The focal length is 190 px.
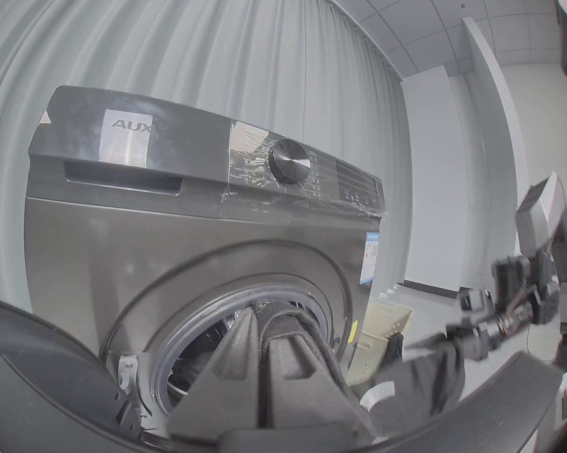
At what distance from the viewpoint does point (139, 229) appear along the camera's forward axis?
0.148 metres

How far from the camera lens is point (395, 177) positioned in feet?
5.880

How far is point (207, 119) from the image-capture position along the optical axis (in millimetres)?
177

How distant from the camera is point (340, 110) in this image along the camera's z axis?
117.4 cm

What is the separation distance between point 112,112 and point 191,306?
228 mm

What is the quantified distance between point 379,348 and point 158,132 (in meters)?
0.824

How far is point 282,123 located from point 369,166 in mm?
889

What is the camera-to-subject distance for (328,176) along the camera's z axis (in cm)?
29.0

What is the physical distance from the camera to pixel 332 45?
1.133 meters

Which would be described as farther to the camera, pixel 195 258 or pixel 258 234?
pixel 258 234

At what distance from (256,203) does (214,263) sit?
0.087 metres

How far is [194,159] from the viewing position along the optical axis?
0.166 m

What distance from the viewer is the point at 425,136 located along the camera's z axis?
2007 millimetres

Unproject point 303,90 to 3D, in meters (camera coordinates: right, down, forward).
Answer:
(0.141, -0.808, 0.960)

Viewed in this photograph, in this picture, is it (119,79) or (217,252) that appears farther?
(119,79)

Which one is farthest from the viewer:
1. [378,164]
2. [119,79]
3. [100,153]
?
[378,164]

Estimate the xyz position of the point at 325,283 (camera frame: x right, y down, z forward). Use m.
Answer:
(0.076, 0.102, 0.331)

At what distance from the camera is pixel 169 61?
0.513 meters

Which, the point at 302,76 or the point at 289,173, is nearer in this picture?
the point at 289,173

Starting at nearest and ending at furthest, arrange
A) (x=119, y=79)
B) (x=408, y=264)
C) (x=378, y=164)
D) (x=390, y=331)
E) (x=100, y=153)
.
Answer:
1. (x=100, y=153)
2. (x=119, y=79)
3. (x=390, y=331)
4. (x=378, y=164)
5. (x=408, y=264)

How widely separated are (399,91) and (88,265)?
3.290m

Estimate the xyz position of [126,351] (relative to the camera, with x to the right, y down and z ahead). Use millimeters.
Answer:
(-177, 154, 151)

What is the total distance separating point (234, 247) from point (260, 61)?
105.3cm
